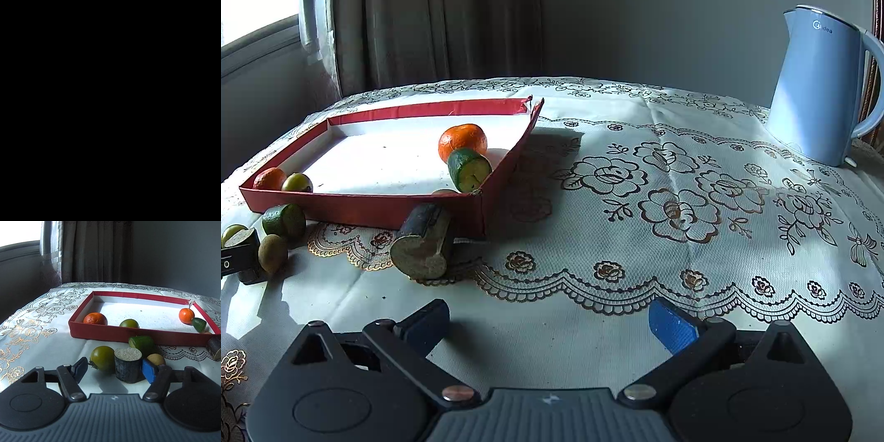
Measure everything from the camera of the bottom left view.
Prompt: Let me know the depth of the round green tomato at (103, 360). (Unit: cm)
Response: It's about 15.1 centimetres away.

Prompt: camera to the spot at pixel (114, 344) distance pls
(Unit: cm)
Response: It's roughly 21.4 centimetres from the lens.

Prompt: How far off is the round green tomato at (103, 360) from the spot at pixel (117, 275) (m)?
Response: ~1.088 metres

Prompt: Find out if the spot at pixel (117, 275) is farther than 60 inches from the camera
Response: no

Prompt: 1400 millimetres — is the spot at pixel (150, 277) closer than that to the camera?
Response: yes

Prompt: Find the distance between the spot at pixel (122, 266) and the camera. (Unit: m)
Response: Looks like 1.099 metres.

